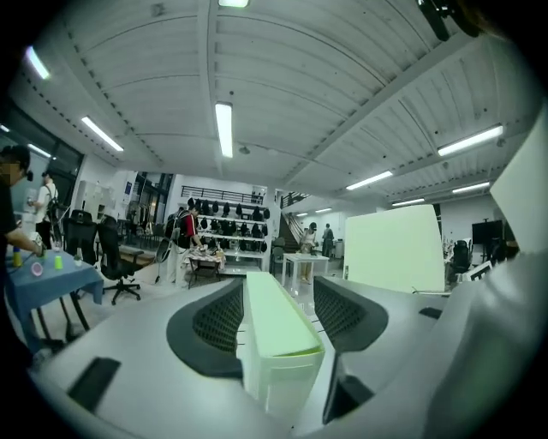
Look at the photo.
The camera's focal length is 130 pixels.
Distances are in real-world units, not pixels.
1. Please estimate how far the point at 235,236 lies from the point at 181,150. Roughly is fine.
roughly 245 cm
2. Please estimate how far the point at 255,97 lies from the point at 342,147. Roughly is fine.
roughly 176 cm
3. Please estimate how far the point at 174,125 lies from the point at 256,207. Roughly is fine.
roughly 243 cm
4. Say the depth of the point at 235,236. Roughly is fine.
Close to 293 cm.
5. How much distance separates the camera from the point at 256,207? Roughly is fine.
Somewhere near 312 cm.
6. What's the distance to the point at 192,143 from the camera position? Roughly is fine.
About 226 cm from the camera.
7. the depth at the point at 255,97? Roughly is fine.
Close to 133 cm.
